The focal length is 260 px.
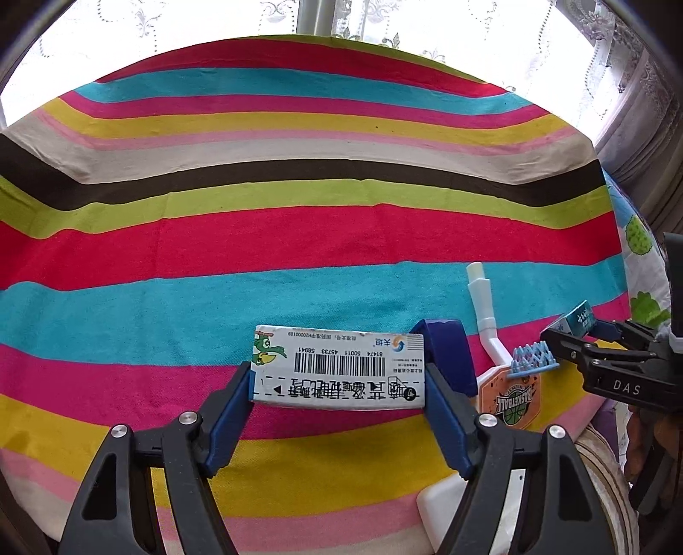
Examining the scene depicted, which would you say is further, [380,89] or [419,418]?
[380,89]

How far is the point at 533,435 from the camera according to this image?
61mm

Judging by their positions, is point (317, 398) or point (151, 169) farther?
point (151, 169)

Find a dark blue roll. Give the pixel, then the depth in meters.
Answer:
(448,342), 0.134 meters

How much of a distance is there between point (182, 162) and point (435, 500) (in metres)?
0.371

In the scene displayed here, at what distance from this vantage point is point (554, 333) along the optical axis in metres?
0.146

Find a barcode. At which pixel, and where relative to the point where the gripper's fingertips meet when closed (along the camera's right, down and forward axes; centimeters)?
(337,363), offset (0.1, -0.8, -2.8)

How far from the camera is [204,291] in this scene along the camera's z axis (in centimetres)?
16.0

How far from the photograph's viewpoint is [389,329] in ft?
0.535

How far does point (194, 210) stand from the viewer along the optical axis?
0.655ft

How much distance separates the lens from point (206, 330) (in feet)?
0.479

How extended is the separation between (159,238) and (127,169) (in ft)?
0.525

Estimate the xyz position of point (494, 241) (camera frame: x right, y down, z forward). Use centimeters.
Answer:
(16.1, -5.5, 23.0)

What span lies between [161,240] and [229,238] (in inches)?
2.43

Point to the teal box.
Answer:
(579, 322)

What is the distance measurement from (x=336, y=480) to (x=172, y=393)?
0.337 feet

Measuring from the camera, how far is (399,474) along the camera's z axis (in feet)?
0.381

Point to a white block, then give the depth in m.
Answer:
[433, 508], 0.089 m

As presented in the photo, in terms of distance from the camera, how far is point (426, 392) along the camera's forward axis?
0.100 m

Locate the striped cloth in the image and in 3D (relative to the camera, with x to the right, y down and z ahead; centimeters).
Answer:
(299, 239), at (-2.8, -4.2, 19.3)

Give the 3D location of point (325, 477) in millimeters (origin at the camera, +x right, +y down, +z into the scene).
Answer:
(-6, 94, 112)

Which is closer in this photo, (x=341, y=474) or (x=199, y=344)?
(x=341, y=474)
